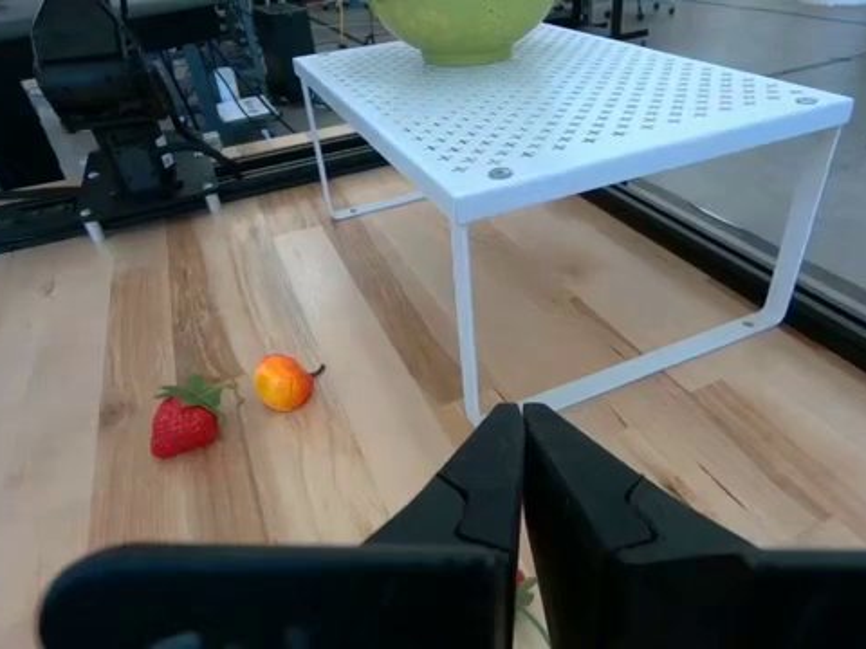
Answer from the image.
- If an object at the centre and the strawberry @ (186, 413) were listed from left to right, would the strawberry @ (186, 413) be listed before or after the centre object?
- Before.
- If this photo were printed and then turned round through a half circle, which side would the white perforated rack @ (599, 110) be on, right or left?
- Left.
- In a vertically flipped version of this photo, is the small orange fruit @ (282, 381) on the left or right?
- Left.
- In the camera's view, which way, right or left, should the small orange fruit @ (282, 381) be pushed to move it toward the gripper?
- Right.
